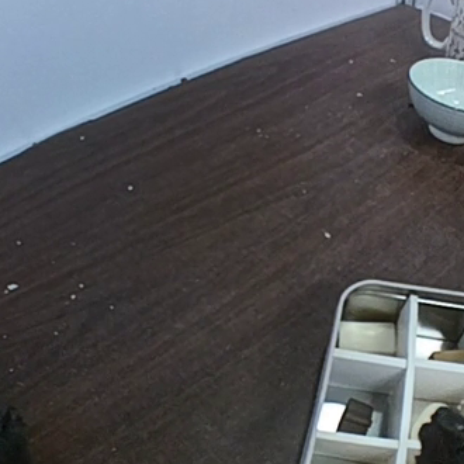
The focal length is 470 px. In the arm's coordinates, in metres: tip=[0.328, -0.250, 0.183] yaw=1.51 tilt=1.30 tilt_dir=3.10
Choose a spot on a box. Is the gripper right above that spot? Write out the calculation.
Box: at (377, 373)
Going straight down, the gripper lands: below the image
Gap right in the image: about 0.073 m
Gap up in the image: about 0.081 m
Image right, in the arm's axes = (cos(yaw), sin(yaw)) = (cos(1.51), sin(1.51)) = (0.061, 0.998)
Image up, in the arm's axes = (-sin(yaw), cos(yaw)) = (-0.998, 0.061)
Move = gap right * image right + gap up * image up = 0.073 * (0.061, 0.998) + 0.081 * (-0.998, 0.061) = (-0.076, 0.078) m
Target = tip + move = (0.328, -0.250) + (-0.076, 0.078) = (0.252, -0.172) m
Length of the move = sqrt((-0.076)^2 + 0.078^2) = 0.109 m
Lined up (within 0.02 m)? 0.109 >= 0.02, so no
